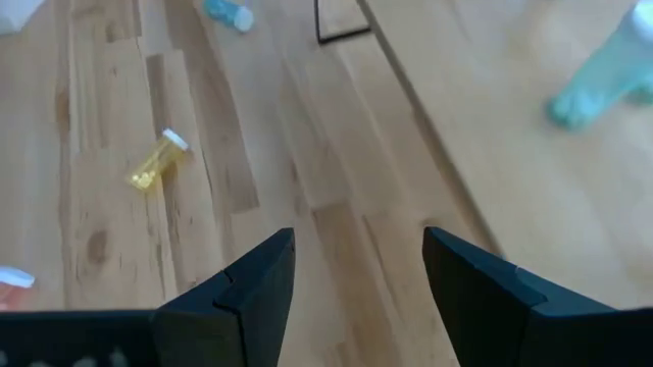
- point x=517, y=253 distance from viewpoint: 15.1 cm.
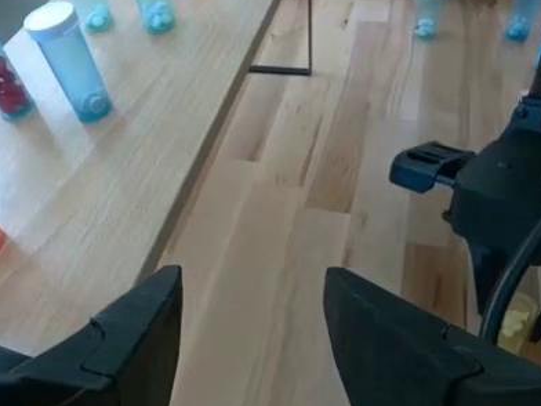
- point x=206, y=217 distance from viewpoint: 38.4 cm.
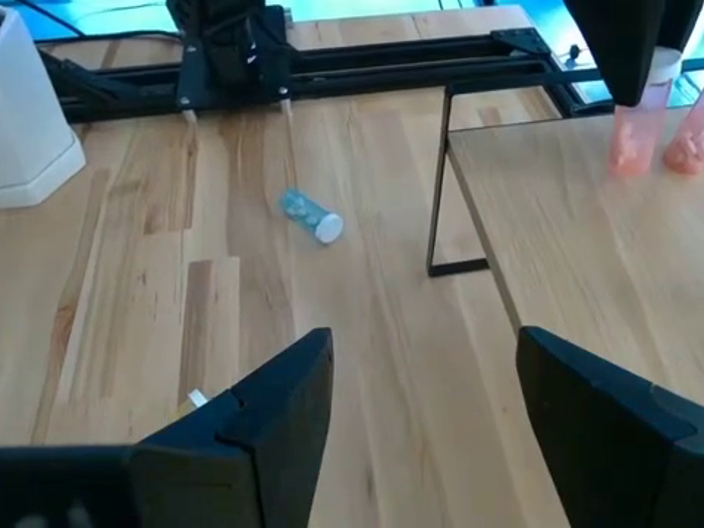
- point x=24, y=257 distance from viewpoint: 43.5 cm.
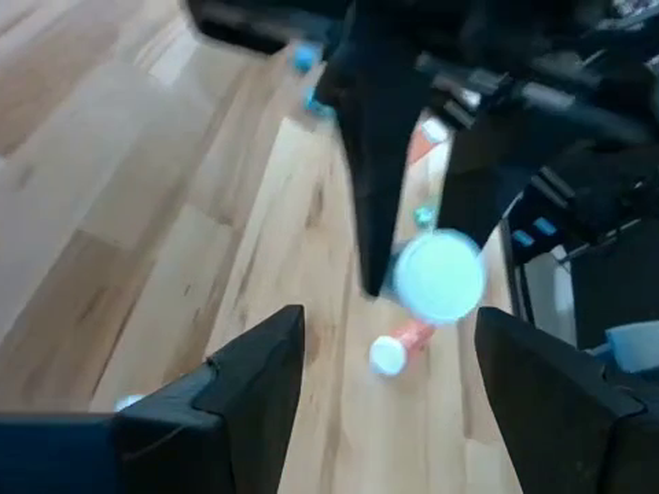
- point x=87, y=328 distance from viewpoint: 22.5 cm.
